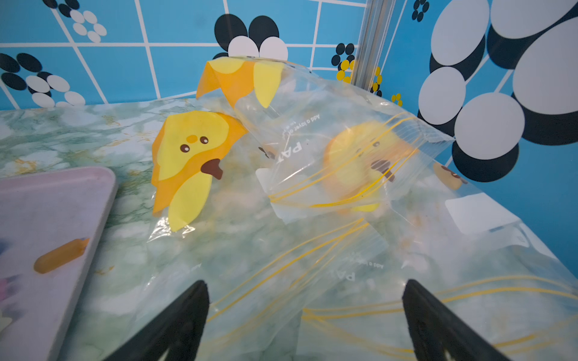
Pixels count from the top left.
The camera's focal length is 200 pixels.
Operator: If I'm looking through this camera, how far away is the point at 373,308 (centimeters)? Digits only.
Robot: 16.0
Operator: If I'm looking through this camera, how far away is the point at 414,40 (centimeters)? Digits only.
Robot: 35.6
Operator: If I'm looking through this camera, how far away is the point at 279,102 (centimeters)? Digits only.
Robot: 14.9
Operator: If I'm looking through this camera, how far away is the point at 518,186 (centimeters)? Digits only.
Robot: 24.1
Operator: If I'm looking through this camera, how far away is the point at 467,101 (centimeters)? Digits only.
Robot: 28.4
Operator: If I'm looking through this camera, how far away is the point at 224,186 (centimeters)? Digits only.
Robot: 22.6
